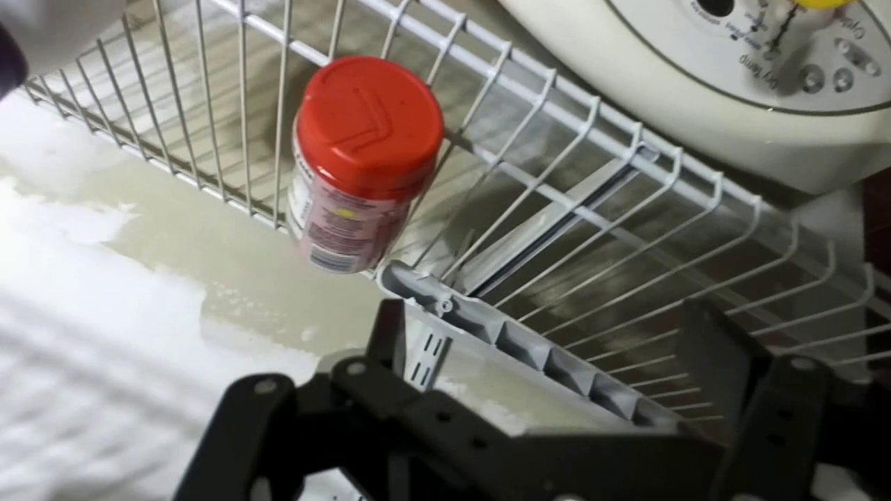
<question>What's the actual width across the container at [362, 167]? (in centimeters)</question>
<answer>approximately 6 cm</answer>
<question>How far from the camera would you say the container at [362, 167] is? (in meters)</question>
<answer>approximately 0.22 m</answer>
